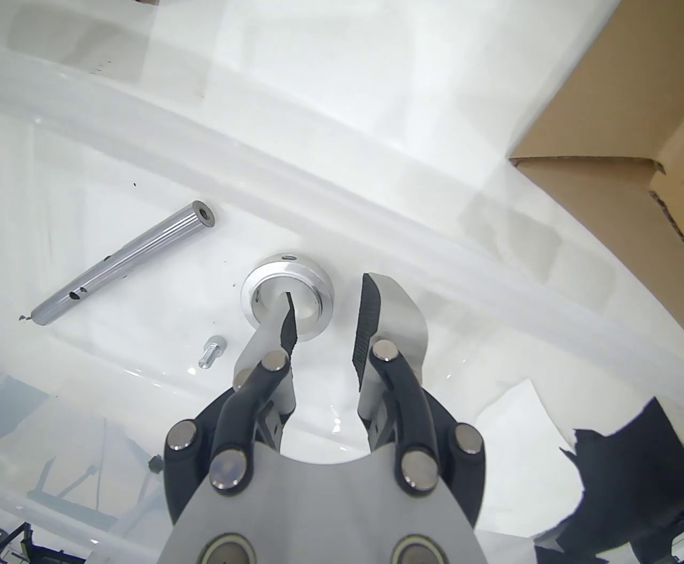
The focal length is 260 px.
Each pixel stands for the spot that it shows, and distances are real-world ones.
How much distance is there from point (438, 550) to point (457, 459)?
0.81 inches

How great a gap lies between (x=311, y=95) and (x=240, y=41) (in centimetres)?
3.8

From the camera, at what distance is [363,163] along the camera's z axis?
0.122 metres

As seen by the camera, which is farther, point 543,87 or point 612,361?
point 612,361

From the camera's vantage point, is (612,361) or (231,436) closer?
(231,436)

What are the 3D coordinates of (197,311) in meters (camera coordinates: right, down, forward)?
(-0.088, 0.020, 0.165)

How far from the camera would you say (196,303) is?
163mm

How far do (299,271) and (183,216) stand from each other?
0.064 meters

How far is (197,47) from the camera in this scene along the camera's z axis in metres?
0.105

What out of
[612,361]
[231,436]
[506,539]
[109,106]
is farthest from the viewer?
[506,539]

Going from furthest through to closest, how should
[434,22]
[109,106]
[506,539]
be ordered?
[506,539] > [109,106] > [434,22]

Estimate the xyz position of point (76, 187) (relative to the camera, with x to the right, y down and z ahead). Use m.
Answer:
(-0.144, -0.053, 0.135)

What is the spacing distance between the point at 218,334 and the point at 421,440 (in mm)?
149

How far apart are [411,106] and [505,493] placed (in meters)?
0.327

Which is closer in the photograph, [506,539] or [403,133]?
[403,133]

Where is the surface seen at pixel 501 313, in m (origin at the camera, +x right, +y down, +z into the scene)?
(0.102, 0.020, 0.151)

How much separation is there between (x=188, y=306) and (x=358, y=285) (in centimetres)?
10.9

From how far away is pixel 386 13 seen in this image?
3.82 inches

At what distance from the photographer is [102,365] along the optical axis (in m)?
0.192

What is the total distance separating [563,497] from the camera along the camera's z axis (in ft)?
0.760

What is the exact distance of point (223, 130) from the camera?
11.9 centimetres

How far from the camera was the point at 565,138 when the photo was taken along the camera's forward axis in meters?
0.087

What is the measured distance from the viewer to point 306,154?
12.2 centimetres
